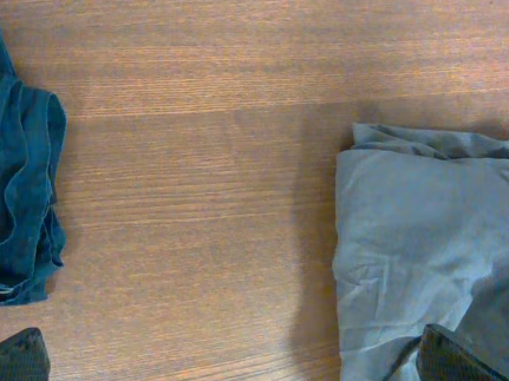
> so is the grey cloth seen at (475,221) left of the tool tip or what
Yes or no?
No
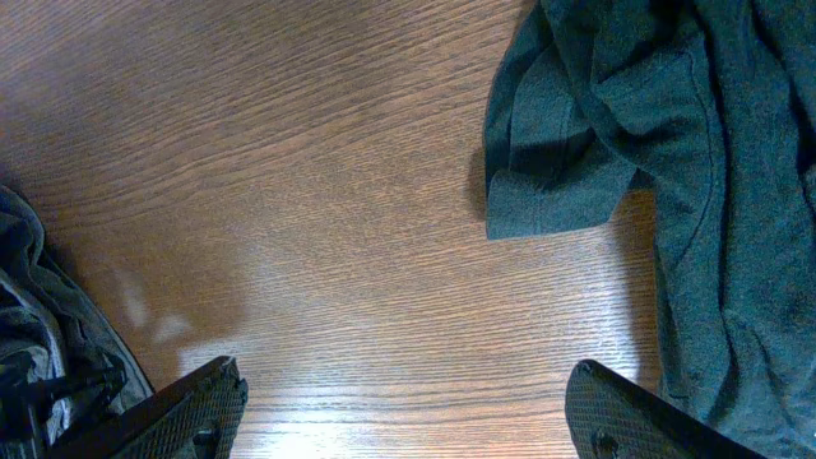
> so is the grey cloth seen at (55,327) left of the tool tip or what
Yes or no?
Yes
